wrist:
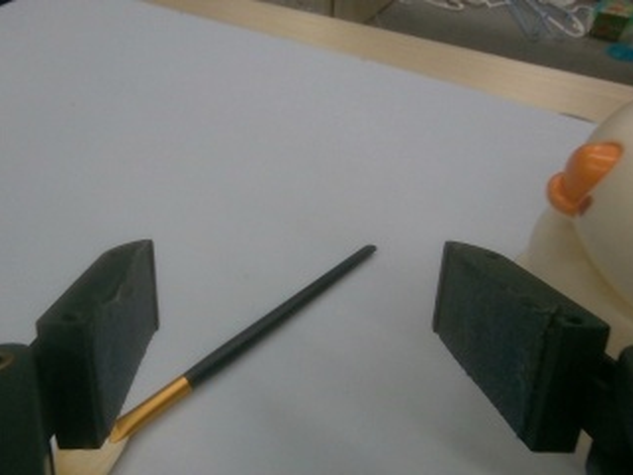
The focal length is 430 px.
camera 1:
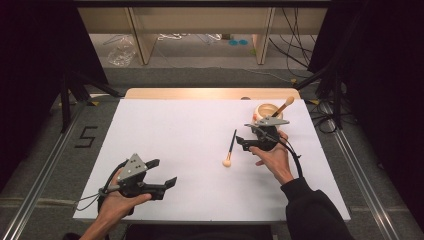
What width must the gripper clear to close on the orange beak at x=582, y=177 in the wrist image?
1.0 centimeters
